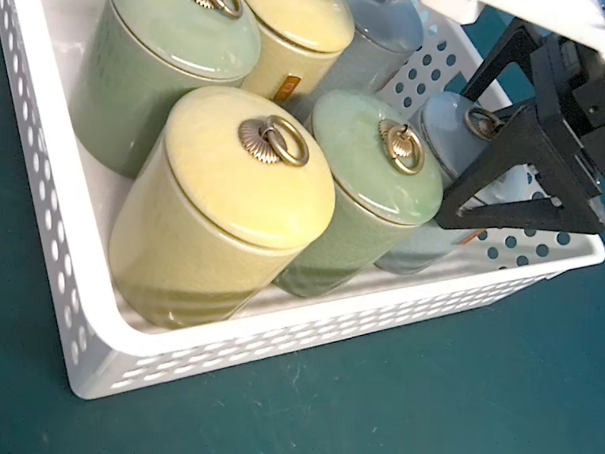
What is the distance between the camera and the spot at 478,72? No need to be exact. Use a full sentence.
The camera sees the spot at 478,72 at a depth of 14 in.
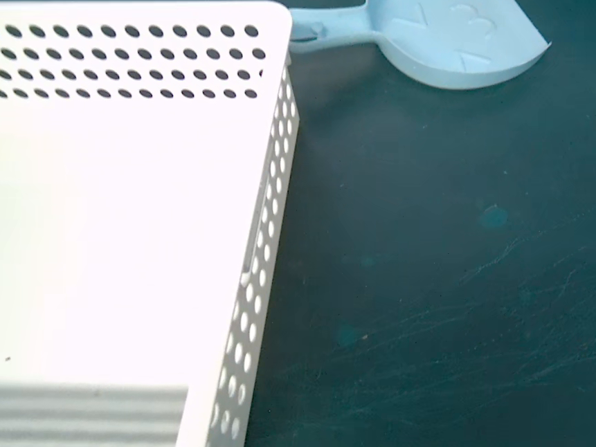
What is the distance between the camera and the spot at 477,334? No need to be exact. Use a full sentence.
The camera sees the spot at 477,334 at a depth of 10 in.
